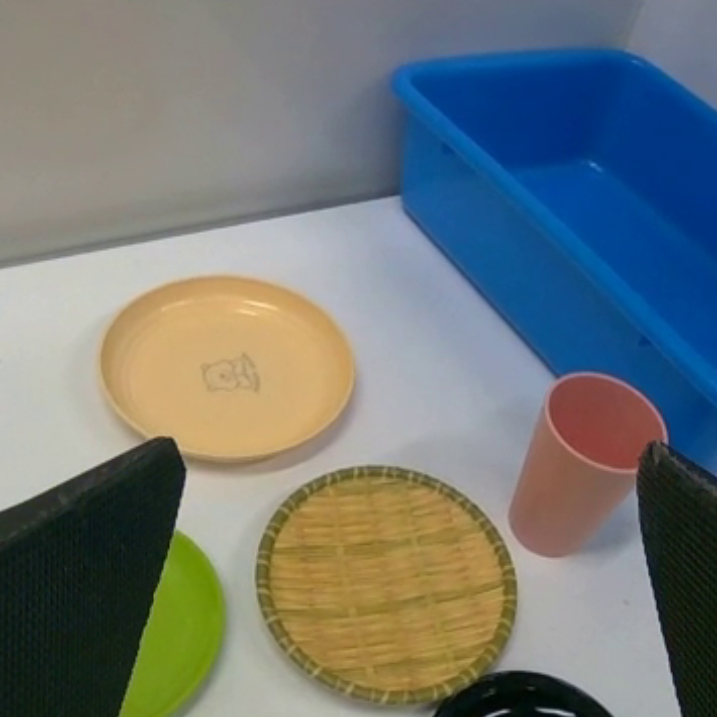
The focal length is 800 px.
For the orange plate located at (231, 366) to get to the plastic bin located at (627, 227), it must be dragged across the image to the right.
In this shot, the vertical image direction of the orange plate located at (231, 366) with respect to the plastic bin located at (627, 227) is down.
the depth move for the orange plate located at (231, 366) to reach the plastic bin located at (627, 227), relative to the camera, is farther
